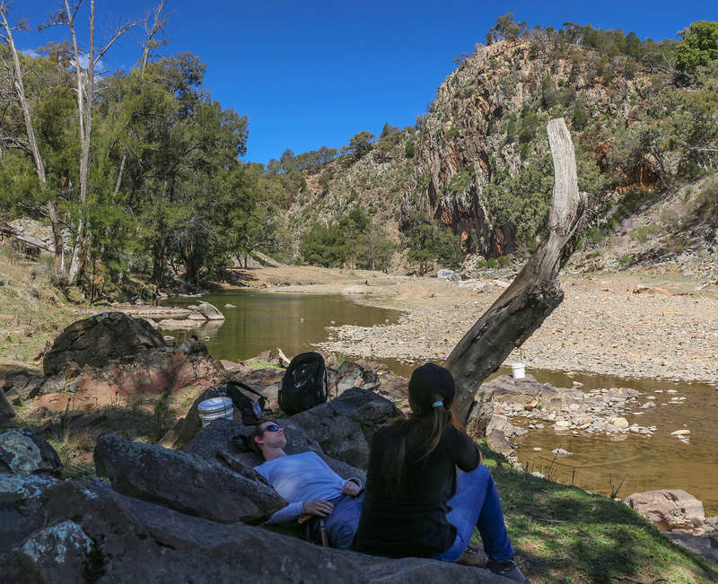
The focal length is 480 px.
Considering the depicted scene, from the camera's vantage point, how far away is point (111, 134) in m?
23.0

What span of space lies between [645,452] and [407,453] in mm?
6386

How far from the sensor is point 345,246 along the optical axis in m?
74.4

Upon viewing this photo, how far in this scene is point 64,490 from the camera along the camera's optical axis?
1649 millimetres

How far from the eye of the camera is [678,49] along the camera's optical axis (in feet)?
160

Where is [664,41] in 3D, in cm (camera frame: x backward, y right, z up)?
(-6084, 3847, 3152)

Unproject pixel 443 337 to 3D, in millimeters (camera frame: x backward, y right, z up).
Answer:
(-16750, 2939, -1586)

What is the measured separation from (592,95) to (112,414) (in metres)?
61.5

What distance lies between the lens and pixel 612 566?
2988 mm

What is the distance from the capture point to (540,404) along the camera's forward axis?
919cm

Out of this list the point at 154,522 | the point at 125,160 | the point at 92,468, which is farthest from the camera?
the point at 125,160

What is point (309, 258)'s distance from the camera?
71.7m

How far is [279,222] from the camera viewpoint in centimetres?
5791

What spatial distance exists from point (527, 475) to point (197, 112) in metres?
32.6

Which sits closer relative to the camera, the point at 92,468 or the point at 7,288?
the point at 92,468

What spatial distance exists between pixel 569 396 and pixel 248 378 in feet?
20.6

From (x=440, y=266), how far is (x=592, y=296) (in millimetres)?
42208

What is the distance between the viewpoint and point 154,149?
26781 mm

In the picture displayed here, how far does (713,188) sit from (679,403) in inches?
961

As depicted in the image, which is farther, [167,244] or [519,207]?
[519,207]

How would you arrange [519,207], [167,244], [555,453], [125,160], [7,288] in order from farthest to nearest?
[519,207] > [167,244] > [125,160] > [7,288] > [555,453]

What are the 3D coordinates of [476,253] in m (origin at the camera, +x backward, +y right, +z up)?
(-62.38, 15.11, 4.98)

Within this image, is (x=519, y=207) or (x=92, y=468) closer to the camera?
(x=92, y=468)
